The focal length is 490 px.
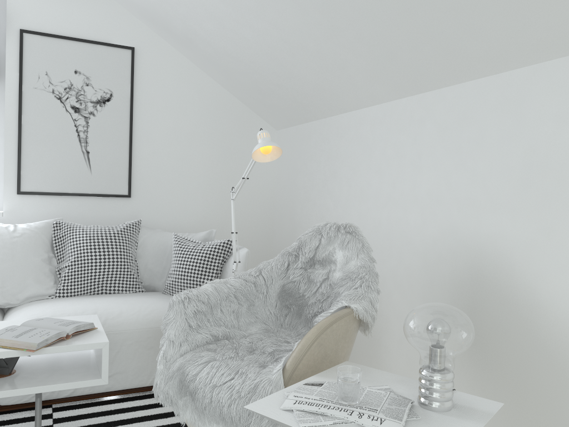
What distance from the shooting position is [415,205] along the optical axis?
8.29ft

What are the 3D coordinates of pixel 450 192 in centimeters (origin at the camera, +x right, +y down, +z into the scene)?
(78, -10, 231)

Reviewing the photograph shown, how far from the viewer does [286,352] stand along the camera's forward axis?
6.00 ft

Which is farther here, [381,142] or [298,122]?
[298,122]

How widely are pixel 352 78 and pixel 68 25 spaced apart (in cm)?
201

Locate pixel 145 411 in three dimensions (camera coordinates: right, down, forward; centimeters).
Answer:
(-68, 97, 242)

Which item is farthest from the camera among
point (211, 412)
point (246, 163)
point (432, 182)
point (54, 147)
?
point (246, 163)

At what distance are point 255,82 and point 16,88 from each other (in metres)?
1.56

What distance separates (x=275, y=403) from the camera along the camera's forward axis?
1.32 metres

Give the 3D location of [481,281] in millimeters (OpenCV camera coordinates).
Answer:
(856, 296, 2142)

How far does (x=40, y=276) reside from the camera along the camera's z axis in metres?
2.79

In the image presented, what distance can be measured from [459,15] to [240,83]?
1.95m

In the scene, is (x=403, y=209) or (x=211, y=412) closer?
(x=211, y=412)

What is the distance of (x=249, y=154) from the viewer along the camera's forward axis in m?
3.95

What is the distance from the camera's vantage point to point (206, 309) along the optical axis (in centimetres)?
200

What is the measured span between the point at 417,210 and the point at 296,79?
3.81 feet

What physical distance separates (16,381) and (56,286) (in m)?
1.13

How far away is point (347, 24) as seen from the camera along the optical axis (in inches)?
91.4

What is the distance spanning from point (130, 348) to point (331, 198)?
1.54m

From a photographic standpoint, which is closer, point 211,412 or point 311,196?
point 211,412

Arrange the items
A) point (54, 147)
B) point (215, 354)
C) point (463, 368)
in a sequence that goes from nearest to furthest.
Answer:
point (215, 354) < point (463, 368) < point (54, 147)

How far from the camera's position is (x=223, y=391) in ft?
5.46

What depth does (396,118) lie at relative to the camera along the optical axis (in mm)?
2676
